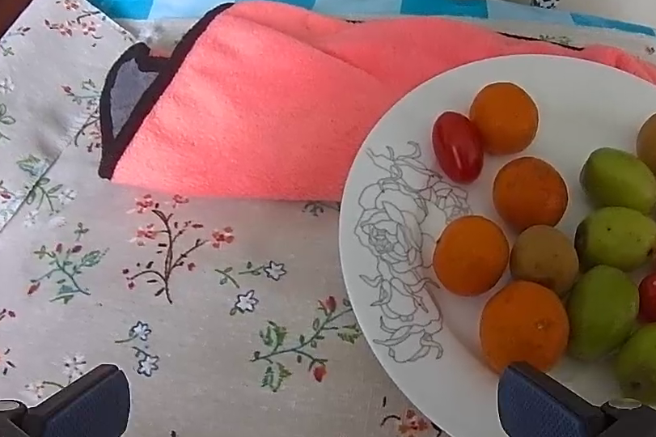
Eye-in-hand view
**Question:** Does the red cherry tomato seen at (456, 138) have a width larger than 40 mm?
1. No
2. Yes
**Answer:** 1

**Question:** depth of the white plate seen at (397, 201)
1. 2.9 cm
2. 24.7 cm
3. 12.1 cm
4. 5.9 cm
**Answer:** 2

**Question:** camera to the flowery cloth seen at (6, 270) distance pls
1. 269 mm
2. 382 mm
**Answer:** 1

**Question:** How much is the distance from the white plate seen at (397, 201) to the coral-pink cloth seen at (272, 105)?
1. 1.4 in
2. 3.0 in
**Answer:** 2

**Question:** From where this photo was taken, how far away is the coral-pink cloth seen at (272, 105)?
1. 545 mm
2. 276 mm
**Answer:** 2

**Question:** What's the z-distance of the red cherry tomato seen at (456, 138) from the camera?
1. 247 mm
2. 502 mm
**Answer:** 1

